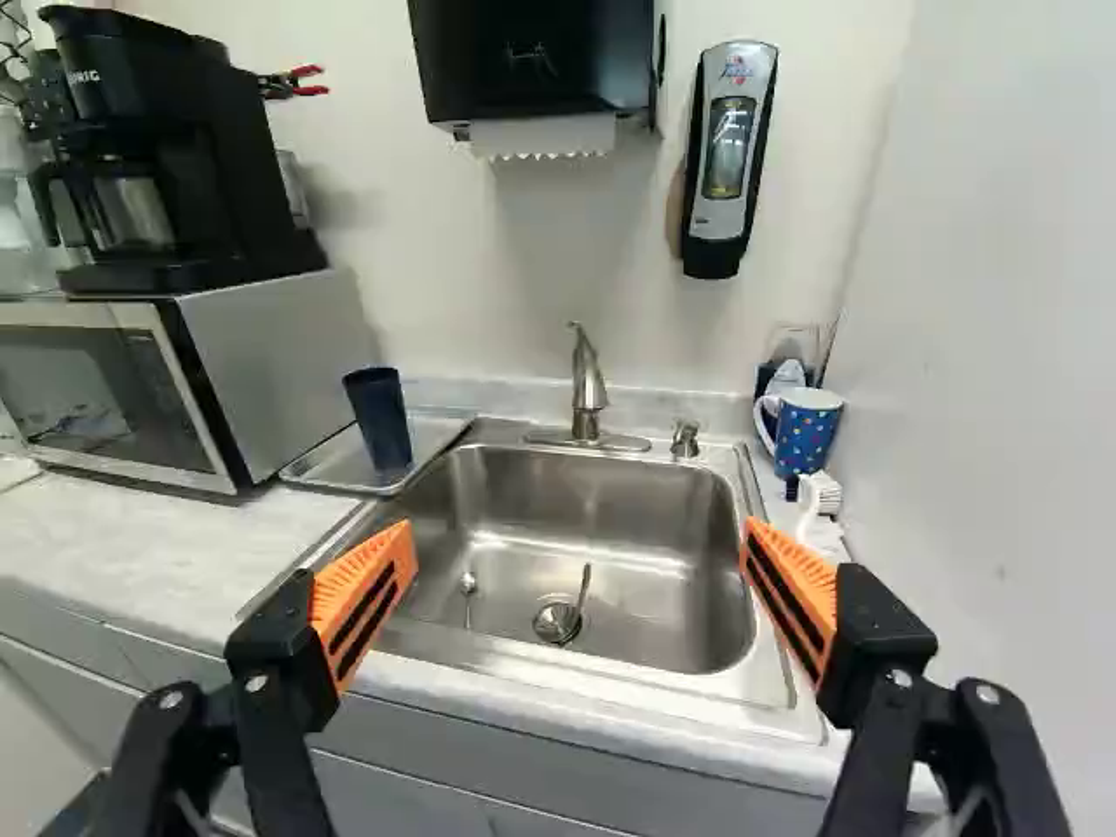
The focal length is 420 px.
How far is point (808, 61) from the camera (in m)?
0.59
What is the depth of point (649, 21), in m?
0.45
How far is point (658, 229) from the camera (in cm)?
74.3
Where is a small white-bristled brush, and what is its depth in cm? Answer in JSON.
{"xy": [822, 494], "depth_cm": 59.8}
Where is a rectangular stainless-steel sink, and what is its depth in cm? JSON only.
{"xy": [522, 497], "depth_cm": 86.0}
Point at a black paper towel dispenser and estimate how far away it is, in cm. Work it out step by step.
Pixel: (532, 61)
Edge pixels: (417, 63), (649, 63)
Size in the image = 649 − 417 = 232 px
Actual size ≈ 27.8 cm
Distance from the camera = focal length × actual size ÷ size in the image = 420 × 27.8 ÷ 232 = 50.3 cm
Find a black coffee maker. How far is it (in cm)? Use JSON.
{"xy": [173, 156], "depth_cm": 57.2}
